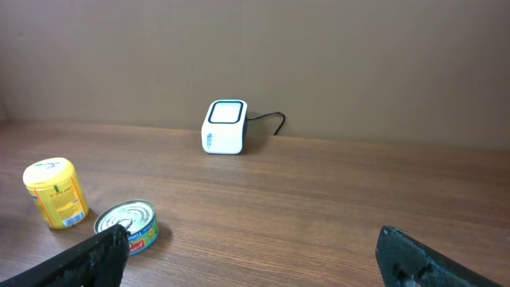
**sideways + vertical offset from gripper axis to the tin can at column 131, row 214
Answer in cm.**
To line the gripper up with the tin can at column 131, row 214 in its own frame, it should move 16.1 cm to the left and 15.7 cm down.

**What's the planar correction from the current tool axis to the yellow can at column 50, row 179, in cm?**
Move the gripper 26.6 cm to the left and 11.3 cm down.

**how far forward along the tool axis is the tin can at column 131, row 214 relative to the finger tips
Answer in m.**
0.197 m ahead.

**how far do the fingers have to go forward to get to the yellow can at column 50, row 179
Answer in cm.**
Roughly 21.1 cm ahead of the tips.

